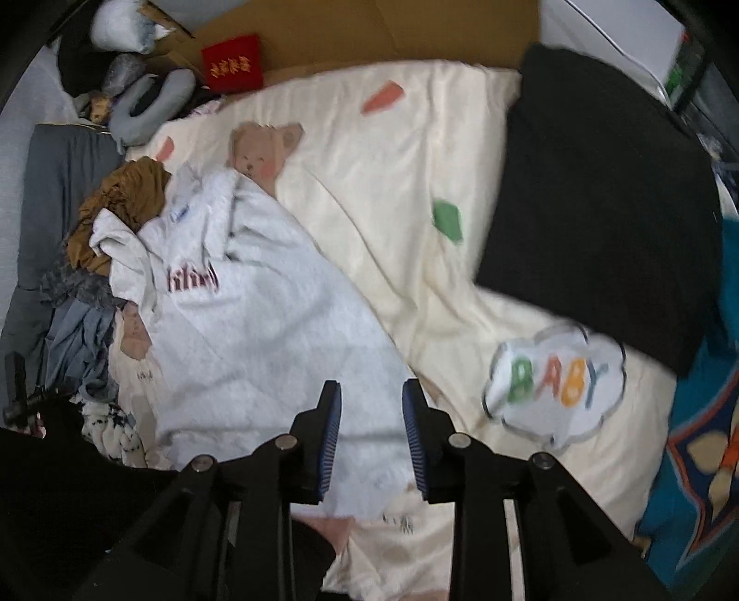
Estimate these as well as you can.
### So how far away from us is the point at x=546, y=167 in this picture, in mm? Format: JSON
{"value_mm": 201}

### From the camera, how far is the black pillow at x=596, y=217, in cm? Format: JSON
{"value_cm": 18.6}

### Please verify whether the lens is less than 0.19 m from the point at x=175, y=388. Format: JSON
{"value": false}

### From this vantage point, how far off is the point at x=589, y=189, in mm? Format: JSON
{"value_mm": 184}

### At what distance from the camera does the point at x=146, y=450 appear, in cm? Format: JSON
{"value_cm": 46.1}

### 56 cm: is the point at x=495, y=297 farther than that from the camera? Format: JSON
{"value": false}

